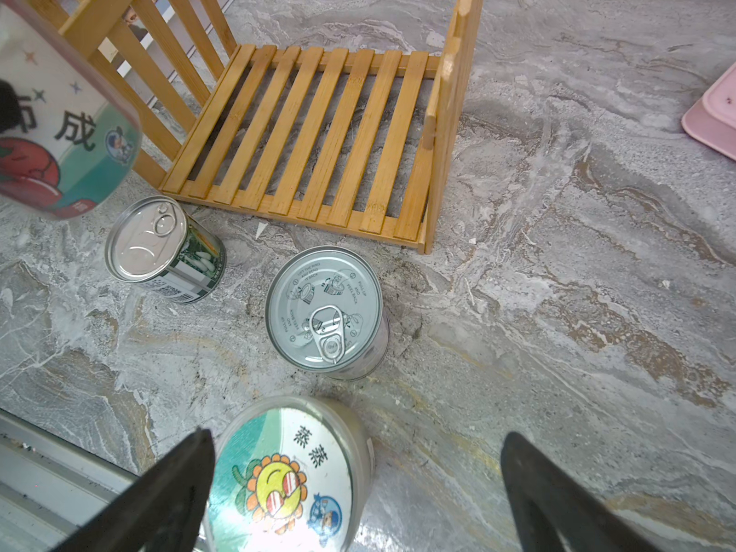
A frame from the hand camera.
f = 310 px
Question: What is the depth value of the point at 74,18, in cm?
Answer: 21.6 cm

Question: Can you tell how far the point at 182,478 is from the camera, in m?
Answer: 0.079 m

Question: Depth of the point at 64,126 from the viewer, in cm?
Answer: 14.6 cm

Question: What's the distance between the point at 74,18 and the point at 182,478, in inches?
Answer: 12.4 in

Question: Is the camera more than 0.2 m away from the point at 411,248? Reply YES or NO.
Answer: YES

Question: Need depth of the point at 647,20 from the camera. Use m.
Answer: 0.332 m

